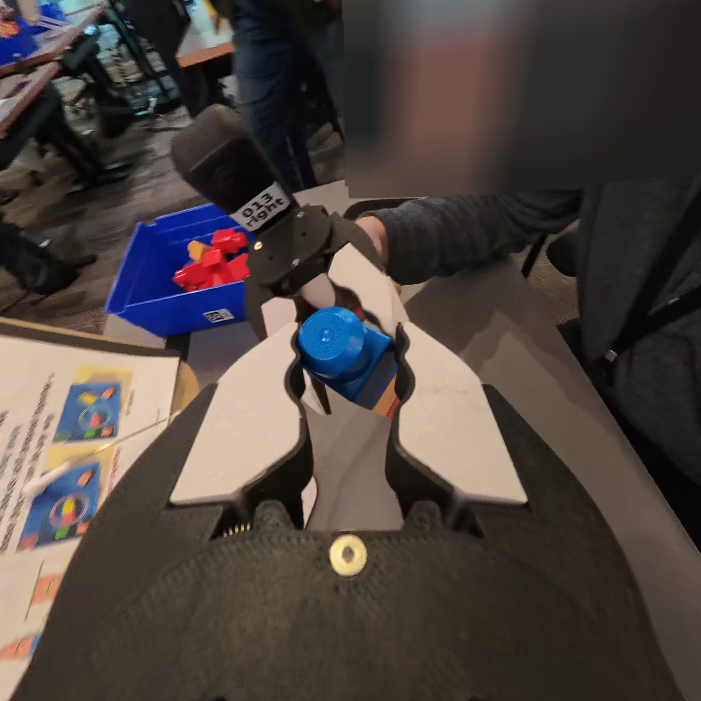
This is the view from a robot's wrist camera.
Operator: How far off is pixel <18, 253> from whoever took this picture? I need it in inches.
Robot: About 67.9 inches from the camera.
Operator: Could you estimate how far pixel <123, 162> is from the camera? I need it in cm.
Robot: Around 256.7 centimetres.
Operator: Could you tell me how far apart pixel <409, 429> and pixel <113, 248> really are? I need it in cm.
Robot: About 265.3 centimetres, straight-line.
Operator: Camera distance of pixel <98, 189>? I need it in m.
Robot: Pixel <98, 189> sits about 2.504 metres away.
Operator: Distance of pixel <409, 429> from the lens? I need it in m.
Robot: Roughly 0.076 metres.
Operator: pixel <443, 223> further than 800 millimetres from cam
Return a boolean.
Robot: false
